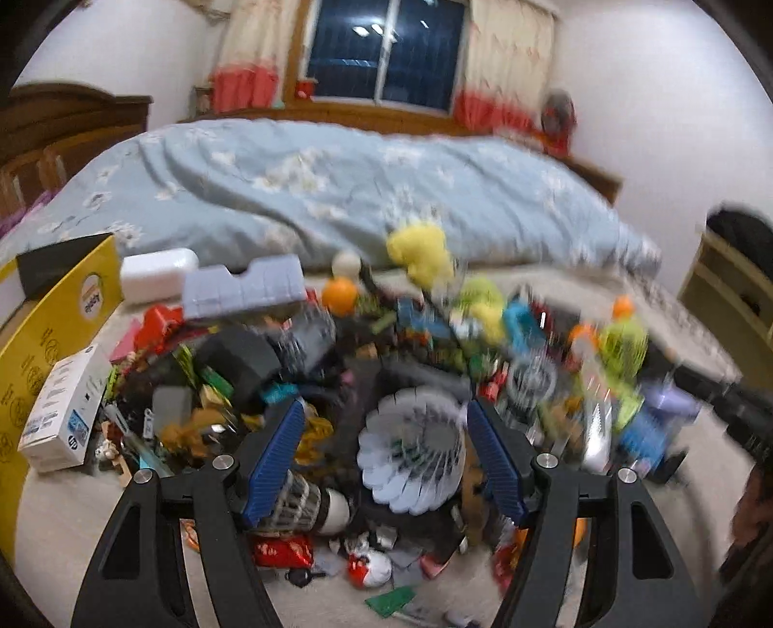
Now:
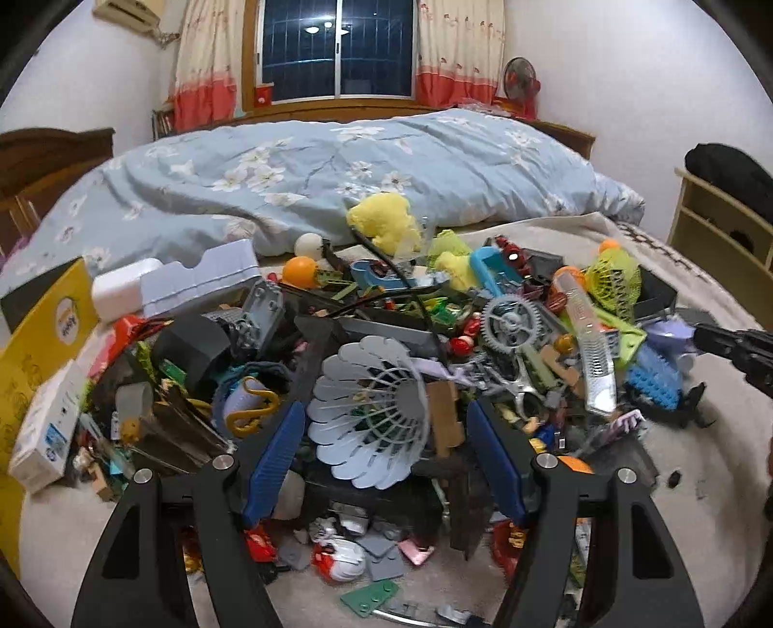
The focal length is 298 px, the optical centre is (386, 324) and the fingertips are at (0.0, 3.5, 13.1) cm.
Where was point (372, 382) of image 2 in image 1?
[412, 419]
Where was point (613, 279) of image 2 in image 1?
[624, 344]
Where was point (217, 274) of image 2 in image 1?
[264, 286]
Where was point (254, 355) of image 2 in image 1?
[301, 378]
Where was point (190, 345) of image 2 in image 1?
[239, 359]
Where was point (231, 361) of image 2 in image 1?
[276, 380]
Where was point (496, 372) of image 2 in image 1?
[514, 419]
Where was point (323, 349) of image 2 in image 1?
[373, 384]
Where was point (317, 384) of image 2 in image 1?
[368, 417]
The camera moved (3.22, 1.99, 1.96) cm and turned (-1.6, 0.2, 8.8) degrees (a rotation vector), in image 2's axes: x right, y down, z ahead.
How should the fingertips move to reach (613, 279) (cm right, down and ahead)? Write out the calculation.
Match in image 1: (624, 344)
Lens distortion: too large to triangulate
Depth: about 21.8 cm
Right of the camera: about 21.4 cm
Down from the camera: about -4.3 cm
Offset = (right, down, depth) - fingertips = (21.4, -4.3, 21.8) - (0.0, 3.5, 13.1) = (21.4, -7.8, 8.7) cm
Between the fingers? no
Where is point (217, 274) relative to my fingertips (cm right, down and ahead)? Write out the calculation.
Match in image 1: (264, 286)
Lens distortion: too large to triangulate
Depth: about 21.9 cm
Right of the camera: about -14.2 cm
Down from the camera: about -4.3 cm
Offset = (right, down, depth) - fingertips = (-14.2, -4.3, 21.9) - (0.0, 3.5, 13.1) = (-14.2, -7.8, 8.8) cm
Between the fingers? no
